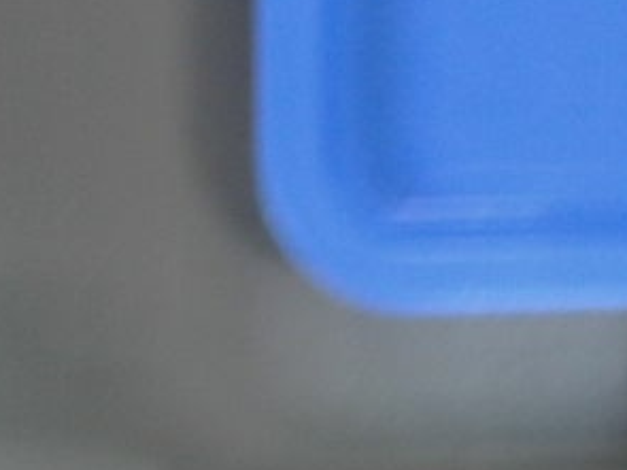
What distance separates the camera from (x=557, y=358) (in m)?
0.27

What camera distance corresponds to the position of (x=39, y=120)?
255mm

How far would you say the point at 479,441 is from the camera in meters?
0.26

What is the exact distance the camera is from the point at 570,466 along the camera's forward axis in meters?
0.26

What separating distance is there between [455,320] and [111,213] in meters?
0.09

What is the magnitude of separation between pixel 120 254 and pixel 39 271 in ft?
0.07

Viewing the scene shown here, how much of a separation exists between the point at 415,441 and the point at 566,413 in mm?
42

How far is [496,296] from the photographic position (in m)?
0.24

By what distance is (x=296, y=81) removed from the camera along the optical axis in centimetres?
23.9

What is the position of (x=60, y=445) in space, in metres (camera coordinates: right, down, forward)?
(-0.066, 0.055, 0.252)

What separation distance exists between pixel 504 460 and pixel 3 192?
0.15 meters

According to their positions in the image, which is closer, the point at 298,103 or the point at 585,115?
the point at 298,103

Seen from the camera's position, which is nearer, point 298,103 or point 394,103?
point 298,103

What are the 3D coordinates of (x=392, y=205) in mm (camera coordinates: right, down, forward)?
(21, -8, 262)

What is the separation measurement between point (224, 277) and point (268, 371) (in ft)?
0.09

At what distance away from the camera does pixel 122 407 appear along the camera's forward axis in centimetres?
25.3

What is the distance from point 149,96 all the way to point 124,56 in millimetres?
12

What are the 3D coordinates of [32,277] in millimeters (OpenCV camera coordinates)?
(-72, 11, 253)

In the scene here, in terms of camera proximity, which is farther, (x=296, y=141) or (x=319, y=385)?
(x=319, y=385)

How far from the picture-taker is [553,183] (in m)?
0.27

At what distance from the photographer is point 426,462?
260 millimetres
